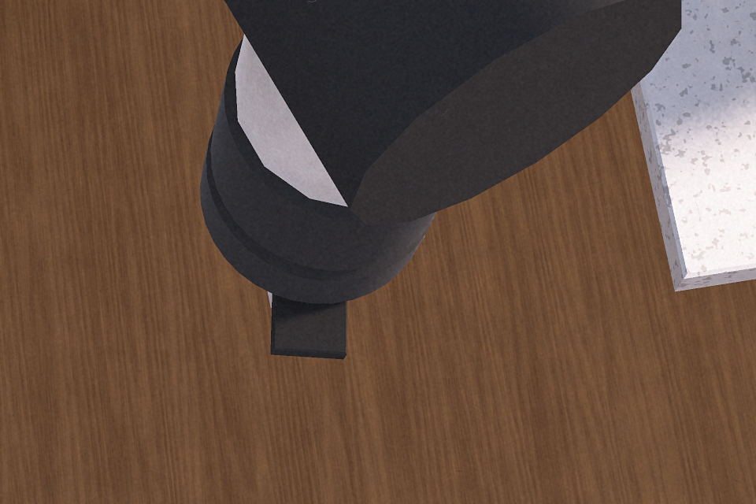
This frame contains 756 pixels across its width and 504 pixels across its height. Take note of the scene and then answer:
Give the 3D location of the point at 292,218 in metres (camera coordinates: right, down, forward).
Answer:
(-0.023, -0.009, 0.395)

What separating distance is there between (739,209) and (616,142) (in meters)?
0.89

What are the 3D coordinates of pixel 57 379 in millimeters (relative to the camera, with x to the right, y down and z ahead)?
(-343, 136, 1602)

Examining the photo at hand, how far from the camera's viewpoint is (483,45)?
0.935 ft

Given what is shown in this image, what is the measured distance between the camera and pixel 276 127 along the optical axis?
367mm

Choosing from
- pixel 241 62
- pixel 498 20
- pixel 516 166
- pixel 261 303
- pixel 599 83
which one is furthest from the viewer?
pixel 261 303

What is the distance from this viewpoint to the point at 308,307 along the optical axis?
44.8 cm

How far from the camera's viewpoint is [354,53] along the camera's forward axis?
0.976ft

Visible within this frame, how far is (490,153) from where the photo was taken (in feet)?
1.11

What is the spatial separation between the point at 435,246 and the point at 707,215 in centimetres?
86.1

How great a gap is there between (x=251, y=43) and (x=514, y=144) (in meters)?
0.06

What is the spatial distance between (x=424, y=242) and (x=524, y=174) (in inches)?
5.38

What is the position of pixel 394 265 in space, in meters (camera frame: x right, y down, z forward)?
(0.005, 0.004, 0.436)

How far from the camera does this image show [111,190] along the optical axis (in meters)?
1.66

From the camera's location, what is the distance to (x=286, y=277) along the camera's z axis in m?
0.43

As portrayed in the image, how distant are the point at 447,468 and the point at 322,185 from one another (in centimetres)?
121.9

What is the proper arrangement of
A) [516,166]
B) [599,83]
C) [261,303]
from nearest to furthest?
[599,83] → [516,166] → [261,303]

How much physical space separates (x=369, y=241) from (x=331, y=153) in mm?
91

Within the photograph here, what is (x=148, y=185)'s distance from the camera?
1.66 meters

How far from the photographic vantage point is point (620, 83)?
343 millimetres

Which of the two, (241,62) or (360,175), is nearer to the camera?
(360,175)

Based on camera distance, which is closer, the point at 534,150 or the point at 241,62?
the point at 534,150

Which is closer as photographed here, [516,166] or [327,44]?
[327,44]
